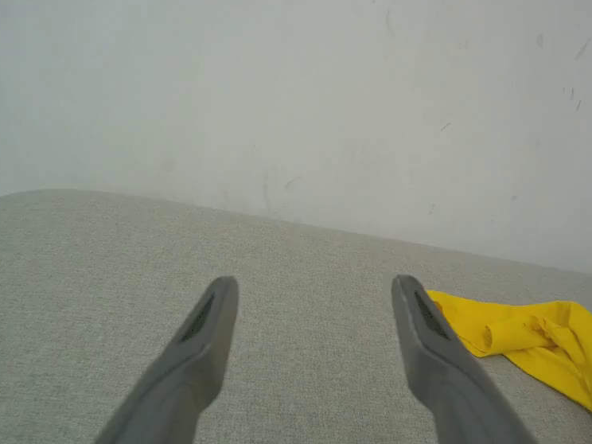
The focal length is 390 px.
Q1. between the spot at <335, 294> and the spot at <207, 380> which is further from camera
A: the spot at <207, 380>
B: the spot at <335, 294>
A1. B

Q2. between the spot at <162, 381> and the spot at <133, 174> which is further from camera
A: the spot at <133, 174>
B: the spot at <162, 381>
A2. A

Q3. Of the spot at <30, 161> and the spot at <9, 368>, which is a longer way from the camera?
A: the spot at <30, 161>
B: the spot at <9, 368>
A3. A

